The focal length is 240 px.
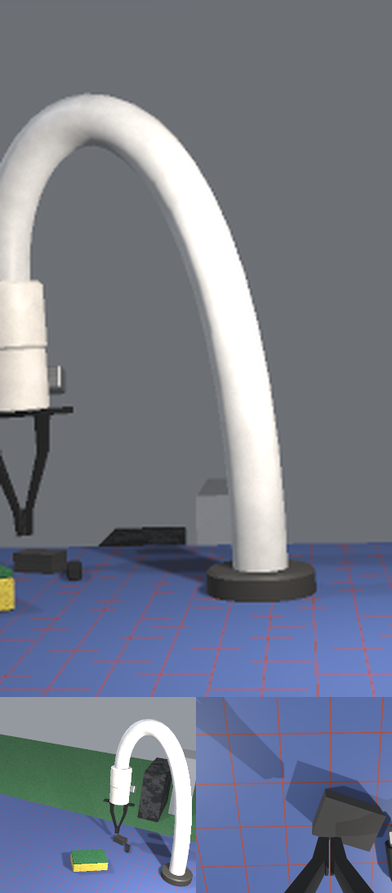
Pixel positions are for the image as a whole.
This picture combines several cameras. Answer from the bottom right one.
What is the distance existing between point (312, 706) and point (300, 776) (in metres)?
0.04

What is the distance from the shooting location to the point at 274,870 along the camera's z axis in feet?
0.62

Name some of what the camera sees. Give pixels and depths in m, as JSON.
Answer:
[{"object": "block", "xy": [348, 820], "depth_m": 0.152}]

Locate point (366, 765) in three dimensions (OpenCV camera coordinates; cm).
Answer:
(4.8, -2.0, 15.7)

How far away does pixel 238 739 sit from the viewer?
16.0cm

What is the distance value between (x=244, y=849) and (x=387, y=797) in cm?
11.1

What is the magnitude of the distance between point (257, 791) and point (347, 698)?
0.276ft

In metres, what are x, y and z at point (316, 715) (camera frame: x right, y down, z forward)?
(0.014, -0.049, 0.151)

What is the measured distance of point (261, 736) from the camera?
0.518 ft

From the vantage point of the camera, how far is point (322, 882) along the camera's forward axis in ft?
0.62

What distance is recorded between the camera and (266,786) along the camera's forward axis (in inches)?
6.63

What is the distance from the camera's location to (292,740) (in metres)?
0.16

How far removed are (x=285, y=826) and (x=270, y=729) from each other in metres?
0.07

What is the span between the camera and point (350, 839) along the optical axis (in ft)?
0.51

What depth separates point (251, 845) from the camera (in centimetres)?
18.4
